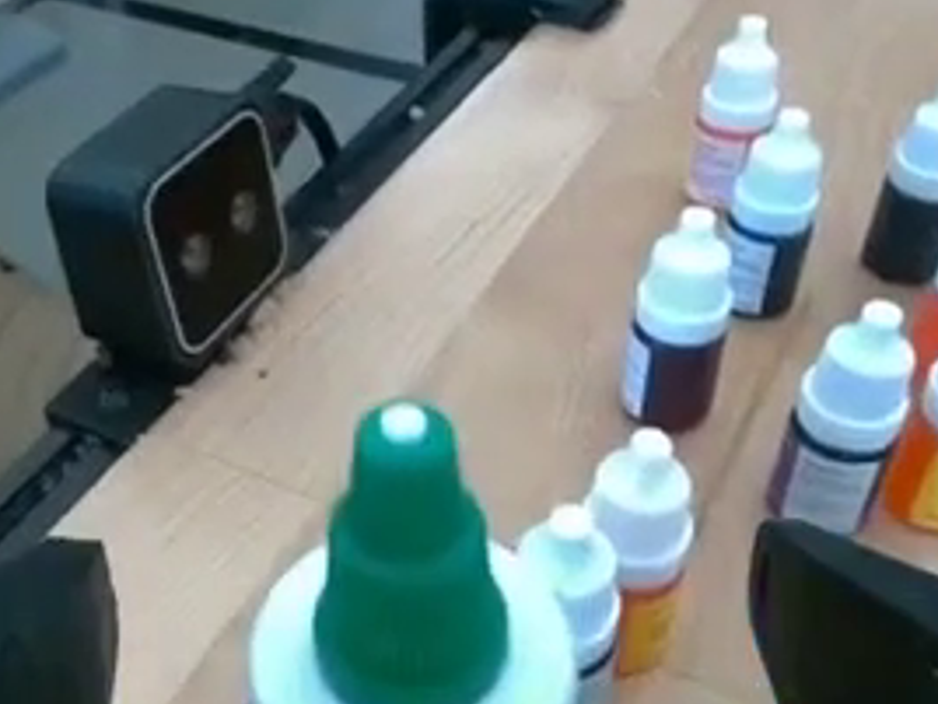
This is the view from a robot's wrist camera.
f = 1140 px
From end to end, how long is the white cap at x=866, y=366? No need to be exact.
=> 26 millimetres
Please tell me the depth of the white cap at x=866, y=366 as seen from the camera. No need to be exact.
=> 190 millimetres
